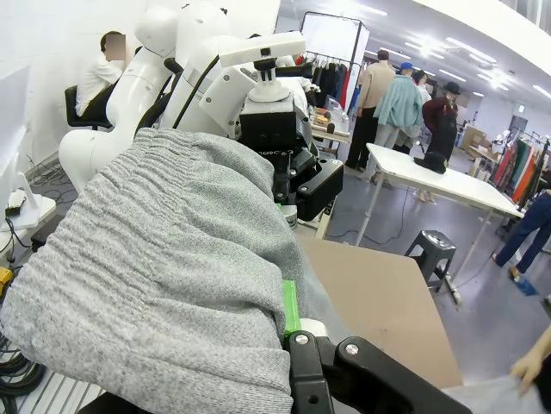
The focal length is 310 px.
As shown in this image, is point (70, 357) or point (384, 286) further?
point (384, 286)

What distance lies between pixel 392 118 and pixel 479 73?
3323 mm

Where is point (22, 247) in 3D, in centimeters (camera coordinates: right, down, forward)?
(-75.5, 9.7, 71.1)

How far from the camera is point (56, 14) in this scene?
1.852 meters

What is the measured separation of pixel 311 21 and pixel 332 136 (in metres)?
3.109

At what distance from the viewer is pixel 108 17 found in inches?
101.18

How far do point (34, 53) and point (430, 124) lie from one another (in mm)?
4380

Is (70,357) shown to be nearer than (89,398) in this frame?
Yes

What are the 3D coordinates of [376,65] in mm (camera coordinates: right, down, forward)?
(1325, -1961, 3640)

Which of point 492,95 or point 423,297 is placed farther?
point 492,95

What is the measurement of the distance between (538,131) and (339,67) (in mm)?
4450

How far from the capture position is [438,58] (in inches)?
199.04

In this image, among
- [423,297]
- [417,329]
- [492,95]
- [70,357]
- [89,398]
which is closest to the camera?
[70,357]

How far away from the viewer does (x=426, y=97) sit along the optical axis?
3650mm

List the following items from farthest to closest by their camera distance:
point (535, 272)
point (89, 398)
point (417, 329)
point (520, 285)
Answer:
point (535, 272), point (520, 285), point (417, 329), point (89, 398)

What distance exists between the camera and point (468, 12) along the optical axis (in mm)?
2601

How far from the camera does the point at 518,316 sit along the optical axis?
204.8cm

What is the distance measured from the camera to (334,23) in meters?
3.960

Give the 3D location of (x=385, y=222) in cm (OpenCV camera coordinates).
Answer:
(114.3, 6.8, 313.2)

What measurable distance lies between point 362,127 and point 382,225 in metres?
1.613

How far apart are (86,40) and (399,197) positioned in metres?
4.108

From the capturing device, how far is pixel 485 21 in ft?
8.445

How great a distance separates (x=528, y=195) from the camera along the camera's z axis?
3650 millimetres
